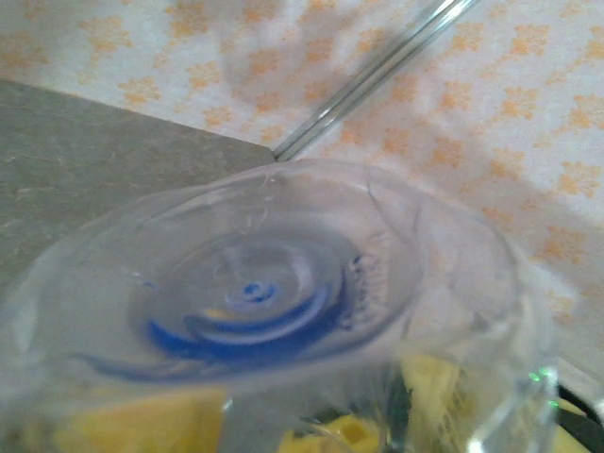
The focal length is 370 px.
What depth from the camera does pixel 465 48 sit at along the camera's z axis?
602 millimetres

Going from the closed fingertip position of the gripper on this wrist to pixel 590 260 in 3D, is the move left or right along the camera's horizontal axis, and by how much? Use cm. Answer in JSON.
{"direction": "right", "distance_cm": 39.9}

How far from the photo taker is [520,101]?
555mm

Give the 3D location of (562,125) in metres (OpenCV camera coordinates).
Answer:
(0.377, -0.146, 0.523)

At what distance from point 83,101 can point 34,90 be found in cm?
5.6

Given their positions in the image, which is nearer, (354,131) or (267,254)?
(267,254)

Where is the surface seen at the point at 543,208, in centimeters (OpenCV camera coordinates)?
(35.8, -2.8, 53.7)

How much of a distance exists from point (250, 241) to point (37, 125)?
354mm

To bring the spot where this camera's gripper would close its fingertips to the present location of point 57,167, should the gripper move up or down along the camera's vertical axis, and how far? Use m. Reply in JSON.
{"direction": "up", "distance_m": 0.100}

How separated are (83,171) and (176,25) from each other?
0.211m

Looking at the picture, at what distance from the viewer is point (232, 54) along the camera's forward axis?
532mm

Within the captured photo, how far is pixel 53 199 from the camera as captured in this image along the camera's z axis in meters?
0.382

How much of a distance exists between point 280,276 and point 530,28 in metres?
0.591

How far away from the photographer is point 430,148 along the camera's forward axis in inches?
25.04

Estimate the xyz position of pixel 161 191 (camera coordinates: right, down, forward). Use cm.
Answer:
(-18.2, -4.9, 49.9)

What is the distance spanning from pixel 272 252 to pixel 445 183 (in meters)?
0.497

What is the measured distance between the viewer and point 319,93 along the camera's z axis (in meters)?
0.699

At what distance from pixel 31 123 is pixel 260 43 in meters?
0.311

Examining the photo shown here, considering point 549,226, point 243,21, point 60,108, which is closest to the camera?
point 60,108

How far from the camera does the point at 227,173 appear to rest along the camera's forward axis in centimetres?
63.3

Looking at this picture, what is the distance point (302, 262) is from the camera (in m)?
0.205

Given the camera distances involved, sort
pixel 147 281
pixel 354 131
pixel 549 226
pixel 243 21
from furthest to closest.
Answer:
pixel 354 131 > pixel 549 226 > pixel 243 21 > pixel 147 281

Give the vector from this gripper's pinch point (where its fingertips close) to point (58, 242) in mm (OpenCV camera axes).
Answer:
(-236, -20, 267)

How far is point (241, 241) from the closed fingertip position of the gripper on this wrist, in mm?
128

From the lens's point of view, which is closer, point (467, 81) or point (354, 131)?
point (467, 81)

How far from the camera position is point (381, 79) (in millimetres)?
682

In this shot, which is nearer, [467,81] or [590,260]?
[590,260]
